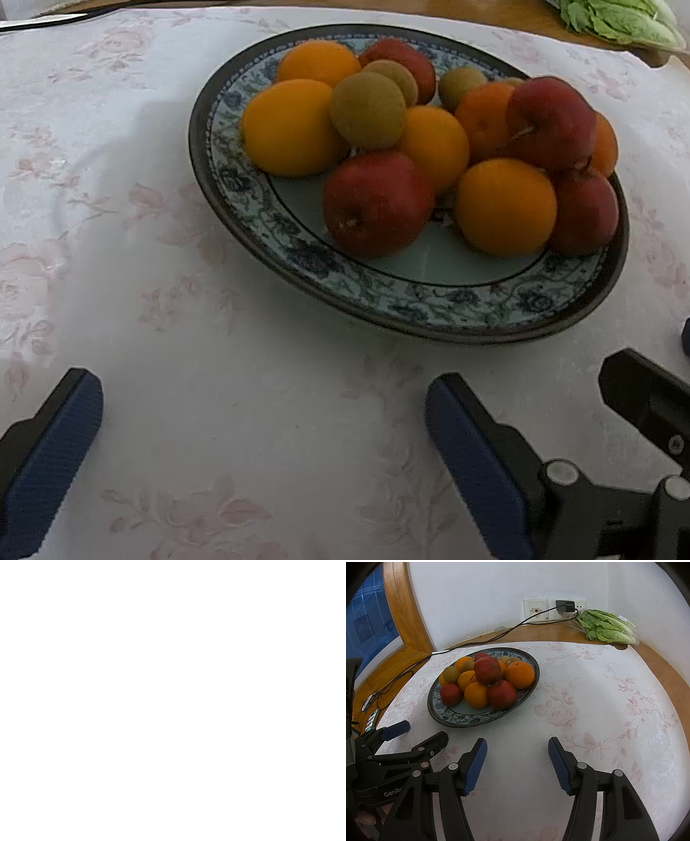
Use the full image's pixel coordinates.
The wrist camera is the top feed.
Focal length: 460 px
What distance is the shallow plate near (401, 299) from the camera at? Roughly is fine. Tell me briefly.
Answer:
Somewhere near 131 millimetres.
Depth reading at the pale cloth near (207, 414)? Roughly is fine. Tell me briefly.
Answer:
Depth: 111 millimetres.
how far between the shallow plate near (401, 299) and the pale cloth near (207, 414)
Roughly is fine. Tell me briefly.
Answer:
62 millimetres
